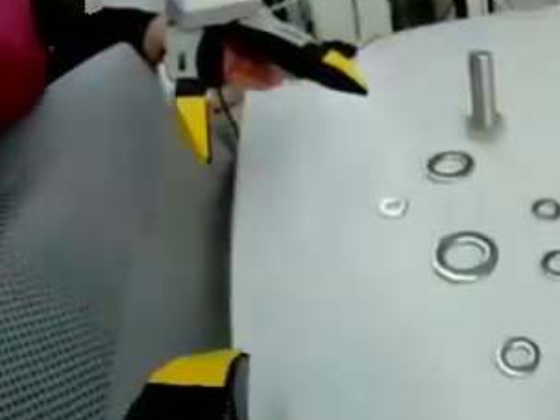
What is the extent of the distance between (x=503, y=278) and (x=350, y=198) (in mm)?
122

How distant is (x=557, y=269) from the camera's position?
156mm

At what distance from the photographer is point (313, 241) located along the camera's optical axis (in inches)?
9.63

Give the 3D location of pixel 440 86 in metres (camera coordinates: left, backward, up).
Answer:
(-0.163, -0.371, 0.131)

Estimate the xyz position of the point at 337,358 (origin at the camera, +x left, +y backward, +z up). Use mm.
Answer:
(-23, -173, -69)

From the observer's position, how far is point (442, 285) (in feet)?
0.592

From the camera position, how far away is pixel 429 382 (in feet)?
0.474

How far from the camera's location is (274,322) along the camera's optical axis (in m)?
0.205

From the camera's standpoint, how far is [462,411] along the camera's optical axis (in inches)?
5.04

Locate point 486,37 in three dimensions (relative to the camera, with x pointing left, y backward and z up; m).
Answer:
(-0.282, -0.465, 0.251)

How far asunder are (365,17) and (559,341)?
2.140 m

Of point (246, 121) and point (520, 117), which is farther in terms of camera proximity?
point (246, 121)

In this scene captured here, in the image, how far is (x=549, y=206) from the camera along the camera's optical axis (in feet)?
0.622

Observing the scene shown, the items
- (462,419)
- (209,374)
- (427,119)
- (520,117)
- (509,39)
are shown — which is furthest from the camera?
(509,39)

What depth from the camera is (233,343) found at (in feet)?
0.672

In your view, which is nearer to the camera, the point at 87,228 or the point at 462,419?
the point at 462,419

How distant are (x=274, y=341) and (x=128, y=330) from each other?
0.081 meters

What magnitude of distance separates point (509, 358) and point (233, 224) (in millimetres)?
208

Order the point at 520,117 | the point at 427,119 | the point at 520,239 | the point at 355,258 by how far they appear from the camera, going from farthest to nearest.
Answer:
1. the point at 427,119
2. the point at 520,117
3. the point at 355,258
4. the point at 520,239

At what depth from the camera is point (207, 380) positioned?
88 millimetres

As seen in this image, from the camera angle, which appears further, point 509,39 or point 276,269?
point 509,39

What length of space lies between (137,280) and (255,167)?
16.6 cm

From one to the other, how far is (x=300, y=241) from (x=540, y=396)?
0.167 m
